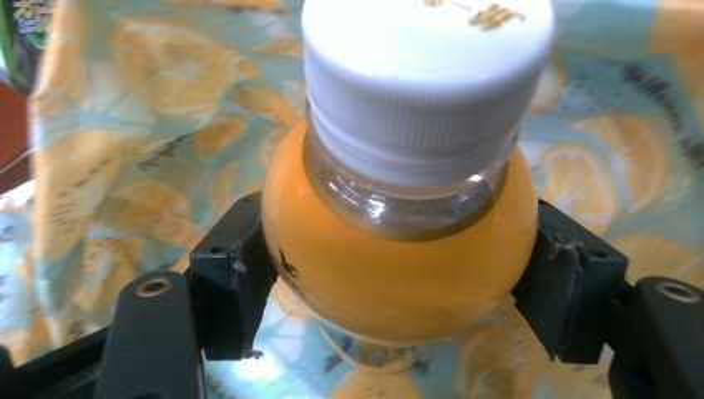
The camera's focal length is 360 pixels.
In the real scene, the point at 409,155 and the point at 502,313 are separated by 153 mm, point to point.
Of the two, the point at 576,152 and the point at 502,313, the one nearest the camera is the point at 576,152.
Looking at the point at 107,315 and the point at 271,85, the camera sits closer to the point at 107,315.
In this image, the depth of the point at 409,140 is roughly 50 mm.
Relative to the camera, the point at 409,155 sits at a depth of 52 mm.
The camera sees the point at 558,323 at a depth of 75 mm.
